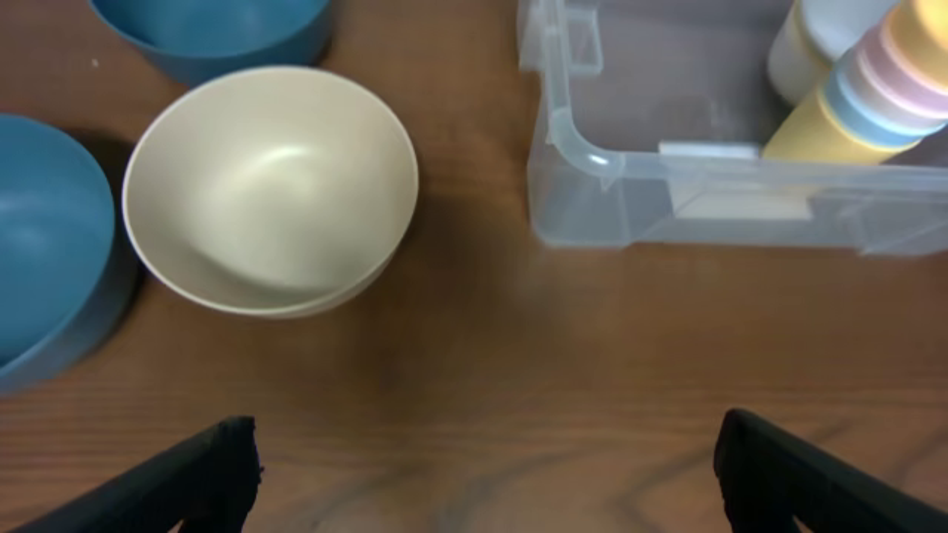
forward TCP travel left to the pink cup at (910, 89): 8.7 inches
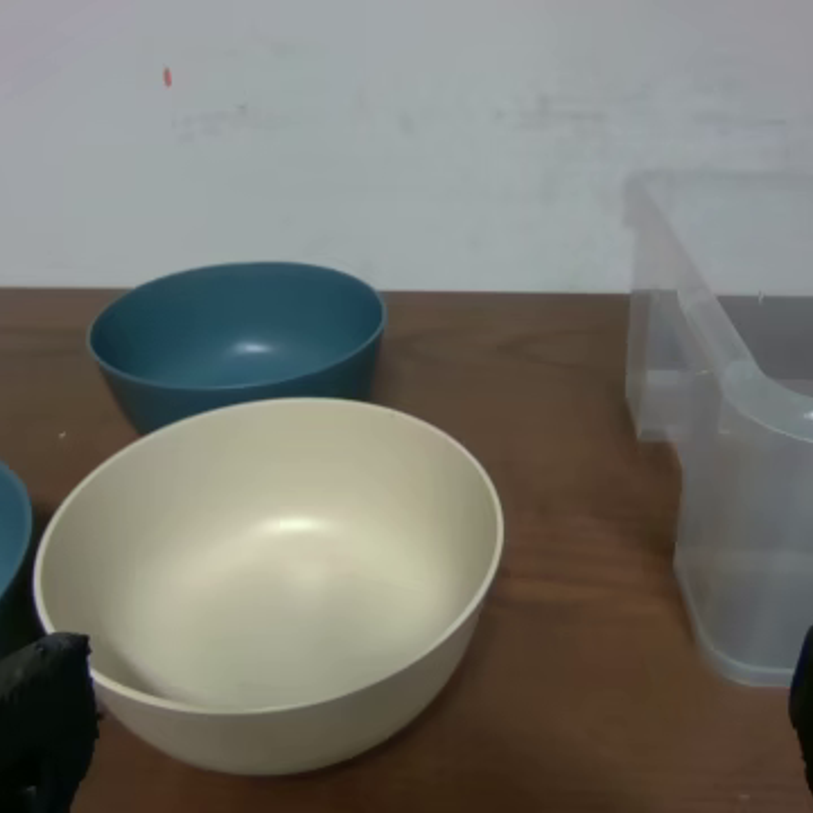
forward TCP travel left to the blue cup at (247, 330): 15.5 inches
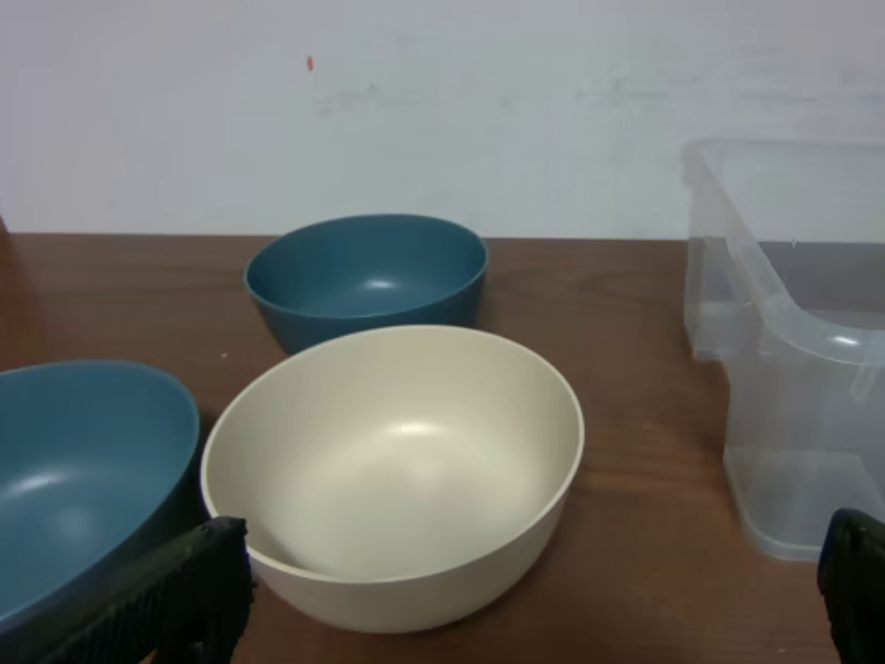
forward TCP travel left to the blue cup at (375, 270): 15.1 inches
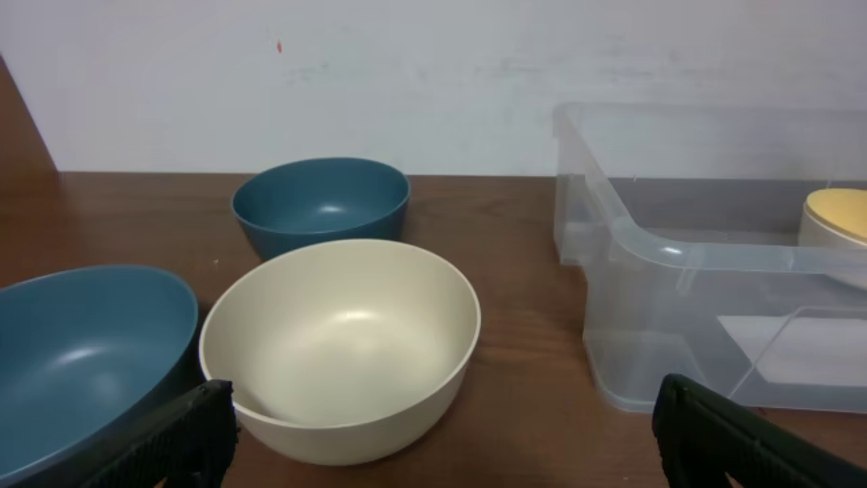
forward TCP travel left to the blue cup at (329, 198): 15.1 inches
